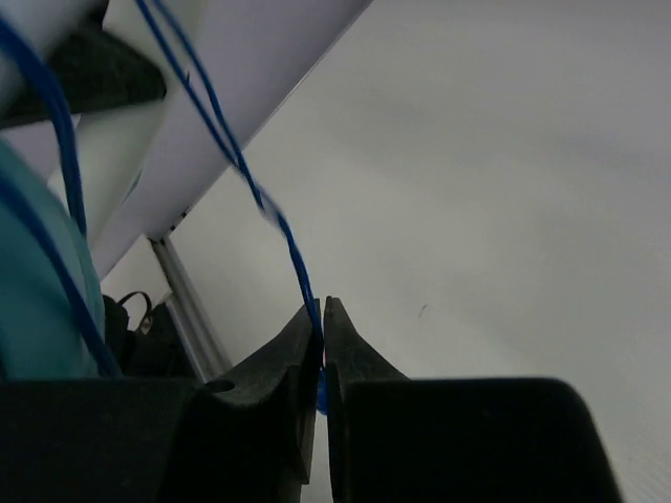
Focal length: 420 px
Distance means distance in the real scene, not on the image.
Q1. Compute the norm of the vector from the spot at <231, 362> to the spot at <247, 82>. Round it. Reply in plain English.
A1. The actual distance between the spot at <231, 362> and the spot at <247, 82> is close to 45 cm.

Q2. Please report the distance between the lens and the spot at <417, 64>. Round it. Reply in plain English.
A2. Along the camera's viewing axis, the spot at <417, 64> is 51 cm out.

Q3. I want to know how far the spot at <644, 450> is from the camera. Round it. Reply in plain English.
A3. The distance from the camera to the spot at <644, 450> is 24 cm.

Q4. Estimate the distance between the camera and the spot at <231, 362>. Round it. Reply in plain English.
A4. In this image, the depth of the spot at <231, 362> is roughly 46 cm.

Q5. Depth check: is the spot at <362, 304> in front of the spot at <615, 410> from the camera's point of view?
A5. No

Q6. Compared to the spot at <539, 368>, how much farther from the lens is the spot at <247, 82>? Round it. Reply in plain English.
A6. Along the optical axis, the spot at <247, 82> lies beyond the spot at <539, 368> by 38 cm.

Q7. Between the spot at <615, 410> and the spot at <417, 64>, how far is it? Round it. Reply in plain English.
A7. The Euclidean distance from the spot at <417, 64> to the spot at <615, 410> measures 43 cm.

